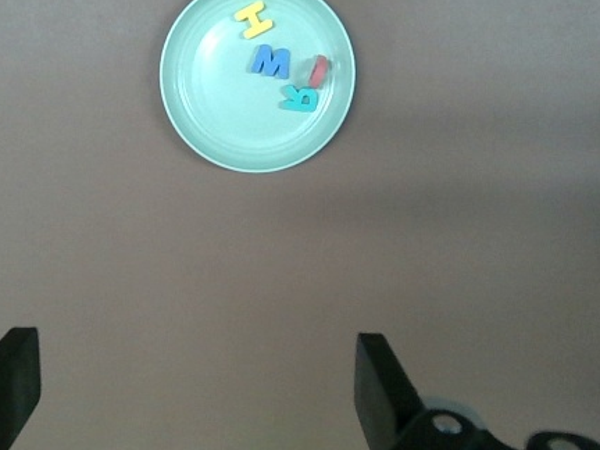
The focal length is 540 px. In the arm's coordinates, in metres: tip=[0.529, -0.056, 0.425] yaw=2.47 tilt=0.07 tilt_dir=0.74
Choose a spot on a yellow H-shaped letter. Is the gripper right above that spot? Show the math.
Yellow H-shaped letter: pixel (250, 11)
Where the gripper would land: (227, 153)
Gap right in the image: about 0.028 m
Gap up in the image: about 0.146 m
Image right, in the arm's axes = (cos(yaw), sin(yaw)) = (cos(2.47), sin(2.47)) = (-0.783, 0.622)
Image up, in the arm's axes = (-sin(yaw), cos(yaw)) = (-0.622, -0.783)
Move = gap right * image right + gap up * image up = 0.028 * (-0.783, 0.622) + 0.146 * (-0.622, -0.783) = (-0.113, -0.097) m
New position = tip + move = (0.529, -0.056) + (-0.113, -0.097) = (0.416, -0.153) m
Length of the move = sqrt((-0.113)^2 + (-0.097)^2) = 0.149 m
Lined up (within 0.02 m)? 0.149 >= 0.02, so no
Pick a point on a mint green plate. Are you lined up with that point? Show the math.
Mint green plate: pixel (222, 107)
Where the gripper would land: (227, 153)
Gap right in the image: about -0.003 m
Gap up in the image: about 0.047 m
Image right, in the arm's axes = (cos(yaw), sin(yaw)) = (cos(2.47), sin(2.47)) = (-0.783, 0.622)
Image up, in the arm's axes = (-sin(yaw), cos(yaw)) = (-0.622, -0.783)
Move = gap right * image right + gap up * image up = -0.003 * (-0.783, 0.622) + 0.047 * (-0.622, -0.783) = (-0.027, -0.039) m
New position = tip + move = (0.529, -0.056) + (-0.027, -0.039) = (0.502, -0.095) m
Length of the move = sqrt((-0.027)^2 + (-0.039)^2) = 0.047 m
Lined up (within 0.02 m)? 0.047 >= 0.02, so no
